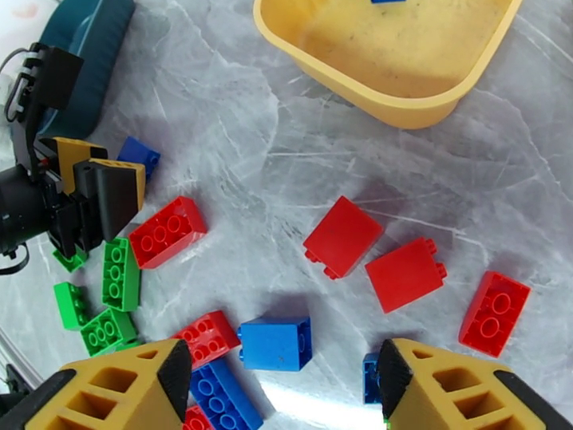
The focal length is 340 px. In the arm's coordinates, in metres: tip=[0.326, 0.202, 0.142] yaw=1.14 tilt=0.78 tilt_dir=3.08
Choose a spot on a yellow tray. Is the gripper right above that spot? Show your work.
Yellow tray: pixel (401, 105)
Going straight down, the gripper lands at: (353, 307)
Gap right in the image ≈ 0.041 m
Gap up in the image ≈ 0.106 m
Image right, in the arm's axes = (cos(yaw), sin(yaw)) = (cos(1.14), sin(1.14)) = (0.418, 0.909)
Image up, in the arm's axes = (-sin(yaw), cos(yaw)) = (-0.909, 0.418)
Move = gap right × image right + gap up × image up = 0.041 × (0.418, 0.909) + 0.106 × (-0.909, 0.418) = (-0.079, 0.082) m
New position = tip + move = (0.326, 0.202) + (-0.079, 0.082) = (0.247, 0.284) m
Distance to move = √((-0.079)² + 0.082²) = 0.114 m
Lined up (within 0.02 m)? 0.114 ≥ 0.02, so no
